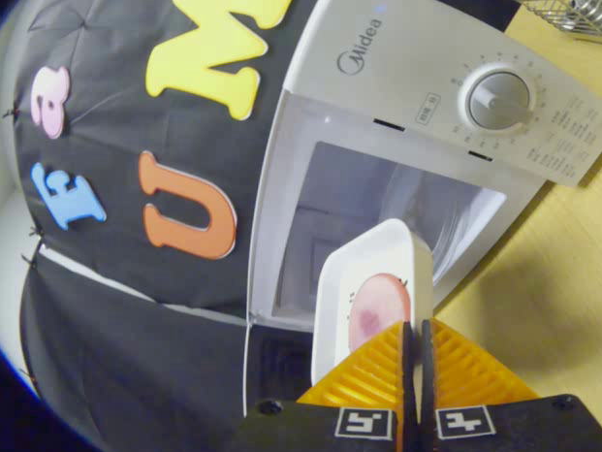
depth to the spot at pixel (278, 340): 0.37 meters
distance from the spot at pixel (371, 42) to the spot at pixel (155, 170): 0.74 meters
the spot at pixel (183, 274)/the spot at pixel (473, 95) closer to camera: The spot at pixel (473, 95)
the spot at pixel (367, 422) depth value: 0.07 meters
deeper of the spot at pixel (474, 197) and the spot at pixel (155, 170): The spot at pixel (155, 170)
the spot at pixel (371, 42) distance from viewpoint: 0.13 meters
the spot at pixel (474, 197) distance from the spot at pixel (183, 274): 0.88 meters
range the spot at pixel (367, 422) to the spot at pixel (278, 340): 0.32 meters
